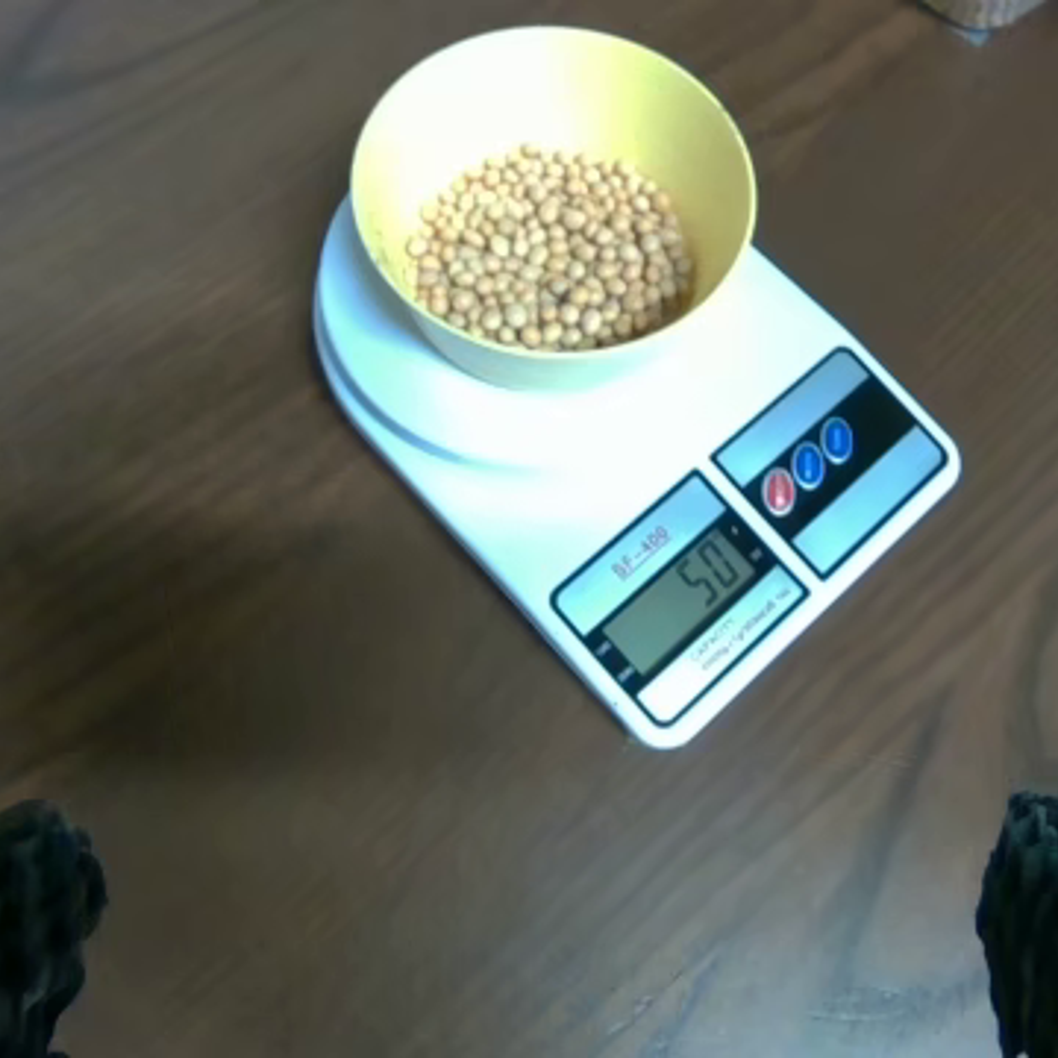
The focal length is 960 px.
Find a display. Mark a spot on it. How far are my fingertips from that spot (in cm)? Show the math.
Where the fingertips would meet: pixel (539, 868), depth ≈ 9.5 cm
Display: pixel (700, 583), depth ≈ 30.5 cm
Forward = object depth − fingertip depth = 30.5 − 9.5 = 21.0 cm
Right of the fingertips ≈ 4.9 cm
Down from the fingertips ≈ -1.7 cm
Distance = √(forward² + right² + down²) = √(21.0² + 4.9² + (-1.7)²) = 21.6 cm
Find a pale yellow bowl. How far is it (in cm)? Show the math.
Pixel: (562, 89)
Edges: (394, 288), (720, 107)
Size in the image = √((720 − 394)² + (288 − 107)²) = 373 px
Actual size ≈ 11.5 cm
Depth = focal length × actual size / size in the image = 960 × 11.5 / 373 = 29.6 cm
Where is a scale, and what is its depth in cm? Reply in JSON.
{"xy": [674, 504], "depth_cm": 31.0}
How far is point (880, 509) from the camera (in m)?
0.32
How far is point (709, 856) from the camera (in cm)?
29.2
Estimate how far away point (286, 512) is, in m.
0.33
